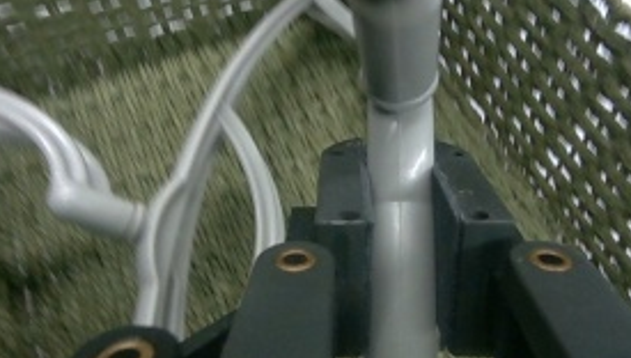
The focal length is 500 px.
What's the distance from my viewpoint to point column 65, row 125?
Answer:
About 10.5 inches from the camera.
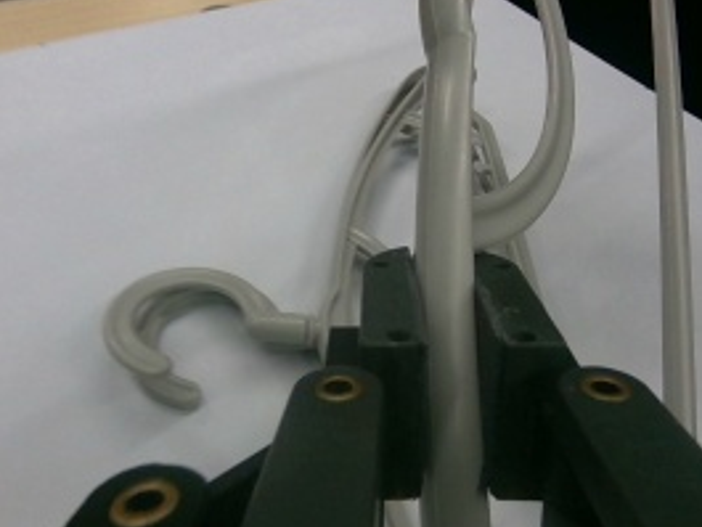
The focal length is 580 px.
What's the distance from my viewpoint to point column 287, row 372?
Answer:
About 9.9 inches from the camera.
